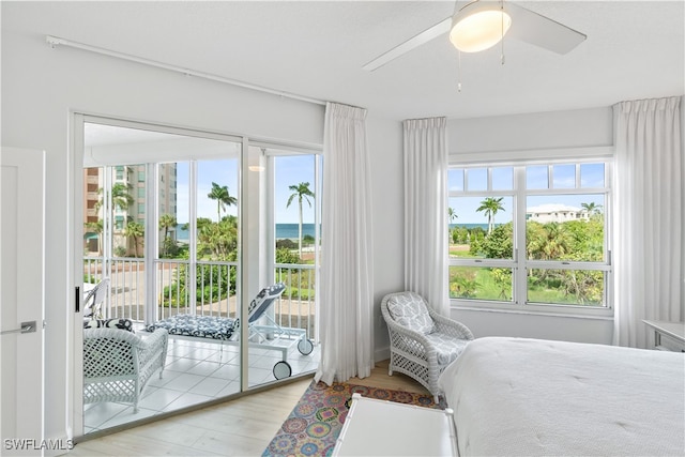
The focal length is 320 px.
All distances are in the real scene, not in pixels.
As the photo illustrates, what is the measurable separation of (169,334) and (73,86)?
1974mm

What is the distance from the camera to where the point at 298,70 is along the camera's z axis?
2.39 meters

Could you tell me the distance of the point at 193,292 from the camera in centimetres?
279

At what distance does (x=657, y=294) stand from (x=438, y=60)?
2.92 metres

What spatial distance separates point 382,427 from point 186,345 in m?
1.99

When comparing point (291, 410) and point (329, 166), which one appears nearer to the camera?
point (291, 410)

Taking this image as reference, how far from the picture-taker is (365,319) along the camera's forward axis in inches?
125

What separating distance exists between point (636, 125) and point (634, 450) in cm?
315

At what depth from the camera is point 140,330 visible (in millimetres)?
2527

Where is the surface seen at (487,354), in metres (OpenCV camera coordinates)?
(0.83, 0.73, 1.83)

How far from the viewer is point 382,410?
177 cm

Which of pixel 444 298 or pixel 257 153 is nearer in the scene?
pixel 257 153

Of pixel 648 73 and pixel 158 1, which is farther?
pixel 648 73

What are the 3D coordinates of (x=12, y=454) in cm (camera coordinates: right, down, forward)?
(-185, 126, 178)

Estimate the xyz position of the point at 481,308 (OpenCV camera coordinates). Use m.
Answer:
(1.54, 0.89, 3.54)

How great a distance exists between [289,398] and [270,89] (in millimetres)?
2650

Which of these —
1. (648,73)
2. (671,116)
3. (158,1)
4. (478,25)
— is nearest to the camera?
(478,25)

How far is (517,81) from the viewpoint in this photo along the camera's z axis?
2.59 metres

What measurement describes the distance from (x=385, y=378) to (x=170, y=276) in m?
2.19

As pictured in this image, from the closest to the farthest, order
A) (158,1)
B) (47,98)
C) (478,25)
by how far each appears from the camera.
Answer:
1. (478,25)
2. (158,1)
3. (47,98)

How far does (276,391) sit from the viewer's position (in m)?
2.87

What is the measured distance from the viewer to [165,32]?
190 cm

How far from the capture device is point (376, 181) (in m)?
3.50
